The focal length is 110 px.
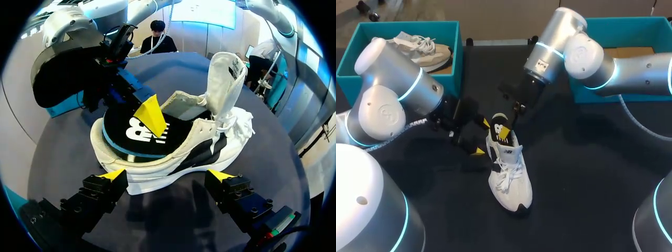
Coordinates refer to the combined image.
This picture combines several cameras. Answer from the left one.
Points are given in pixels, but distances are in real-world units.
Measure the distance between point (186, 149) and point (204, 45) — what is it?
224.5 centimetres

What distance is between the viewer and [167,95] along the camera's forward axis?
33.4 cm

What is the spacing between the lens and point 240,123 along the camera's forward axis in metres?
0.141

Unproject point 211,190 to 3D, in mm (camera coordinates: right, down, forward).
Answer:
(42, 59, 88)

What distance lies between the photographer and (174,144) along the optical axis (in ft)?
0.375

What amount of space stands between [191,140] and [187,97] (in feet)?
0.194

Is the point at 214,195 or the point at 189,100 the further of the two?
the point at 189,100

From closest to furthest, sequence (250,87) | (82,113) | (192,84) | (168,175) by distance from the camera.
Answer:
(168,175), (82,113), (192,84), (250,87)

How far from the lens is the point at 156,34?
3.684 ft

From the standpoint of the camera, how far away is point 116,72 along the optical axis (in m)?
0.100

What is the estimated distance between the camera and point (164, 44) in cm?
129.9

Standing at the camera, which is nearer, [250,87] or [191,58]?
[191,58]

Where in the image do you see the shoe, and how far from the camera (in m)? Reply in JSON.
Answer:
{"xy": [178, 158], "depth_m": 0.108}

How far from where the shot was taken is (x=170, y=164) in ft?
0.352

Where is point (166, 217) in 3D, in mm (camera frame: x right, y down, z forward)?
(0, 137, 130)

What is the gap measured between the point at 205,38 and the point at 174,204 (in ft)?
7.552

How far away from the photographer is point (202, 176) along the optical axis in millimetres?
172

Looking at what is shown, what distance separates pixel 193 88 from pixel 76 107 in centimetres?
45.8
